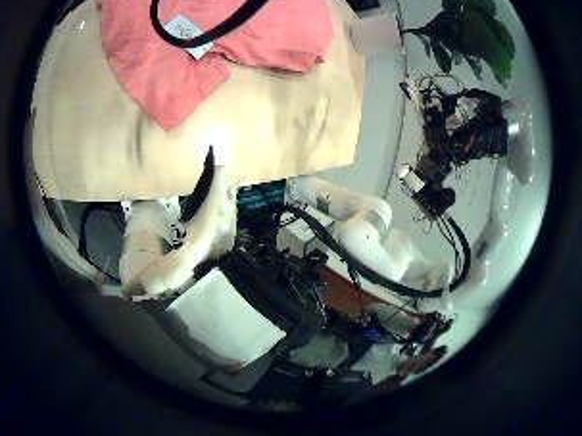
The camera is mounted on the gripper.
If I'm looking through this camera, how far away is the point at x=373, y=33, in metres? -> ~0.177m.
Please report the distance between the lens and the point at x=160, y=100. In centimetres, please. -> ~11.4cm.
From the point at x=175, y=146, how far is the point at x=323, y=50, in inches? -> ~18.9in.
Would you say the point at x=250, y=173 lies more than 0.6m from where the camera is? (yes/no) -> No.
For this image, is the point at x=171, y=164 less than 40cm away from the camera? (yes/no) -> Yes.
